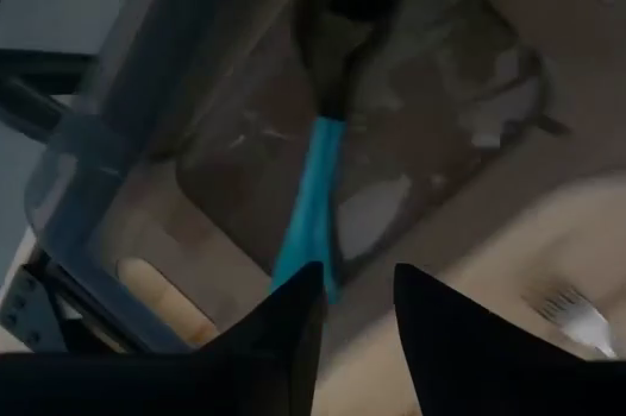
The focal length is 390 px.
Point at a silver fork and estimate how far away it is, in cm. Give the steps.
Position in the image: (562, 304)
Endpoints: (566, 334), (591, 303)
Apparent size = sqrt((591 - 566)^2 + (334 - 303)^2) = 40 px
Physical size ≈ 2.1 cm
Depth = focal length * physical size / apparent size = 390 * 2.1 / 40 = 20.5 cm
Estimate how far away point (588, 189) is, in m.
0.179
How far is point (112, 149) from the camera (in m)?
0.203
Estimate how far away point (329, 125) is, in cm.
18.9
